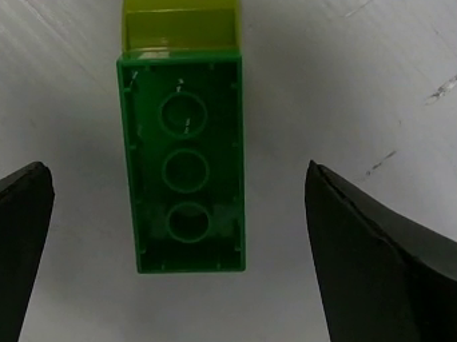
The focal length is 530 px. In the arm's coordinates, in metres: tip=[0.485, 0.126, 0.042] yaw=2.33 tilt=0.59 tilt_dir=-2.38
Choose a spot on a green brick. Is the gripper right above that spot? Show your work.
Green brick: at (179, 88)
Spot straight below the gripper: (177, 174)
Gap right in the image ≈ 0.001 m
Gap up in the image ≈ 0.026 m
Image right, in the arm's axes = (cos(yaw), sin(yaw)) = (cos(2.33), sin(2.33)) = (-0.688, 0.725)
Image up, in the arm's axes = (-sin(yaw), cos(yaw)) = (-0.725, -0.688)
Move = gap right * image right + gap up * image up = 0.001 * (-0.688, 0.725) + 0.026 * (-0.725, -0.688) = (-0.020, -0.017) m
New position = tip + move = (0.485, 0.126) + (-0.020, -0.017) = (0.465, 0.109) m
Distance to move = sqrt((-0.020)^2 + (-0.017)^2) = 0.026 m
Lined up (within 0.02 m)? 0.026 >= 0.02, so no
